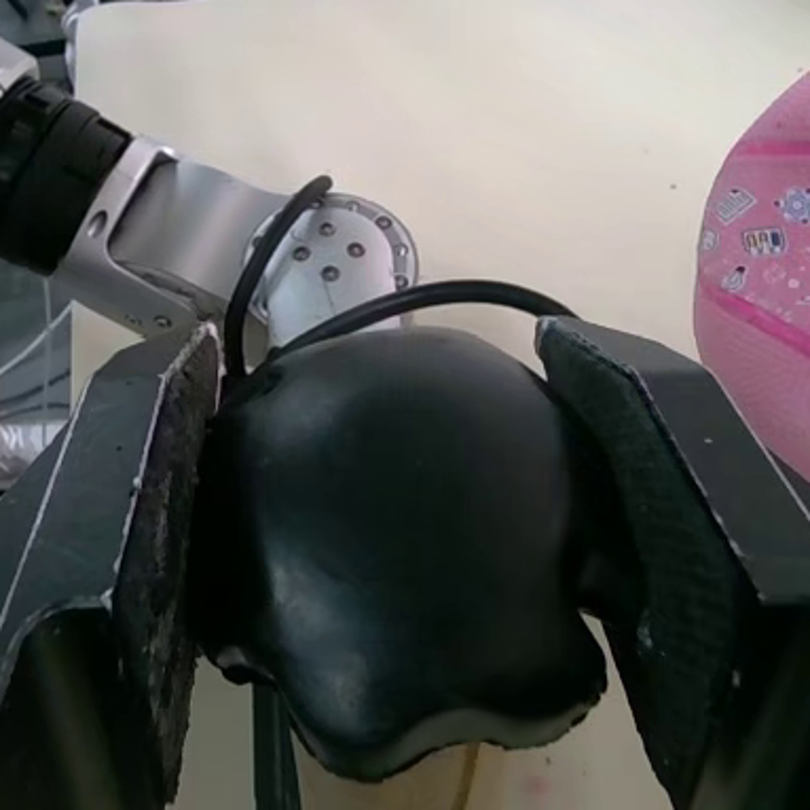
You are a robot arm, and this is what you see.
the black handle, width
In mm, please. Reply in plain English. In reality, the black handle is 36 millimetres wide.
what depth is the black handle at
In mm, please. Reply in plain English. The distance between the lens and the black handle is 68 millimetres.
